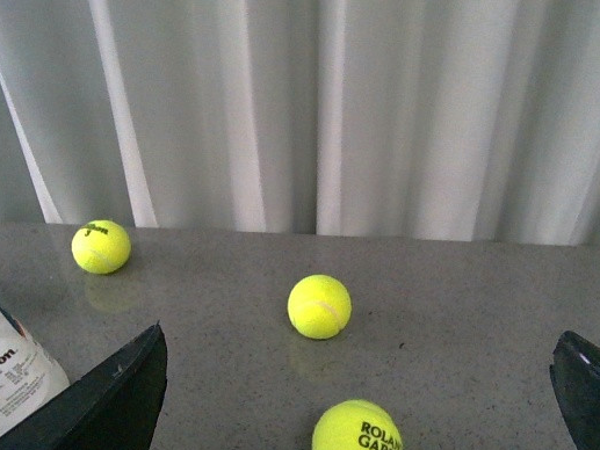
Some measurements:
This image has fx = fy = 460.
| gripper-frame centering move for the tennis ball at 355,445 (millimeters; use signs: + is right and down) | 21, 217 |
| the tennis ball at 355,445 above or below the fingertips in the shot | below |
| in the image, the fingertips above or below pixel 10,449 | above |
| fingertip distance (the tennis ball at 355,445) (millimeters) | 254 |
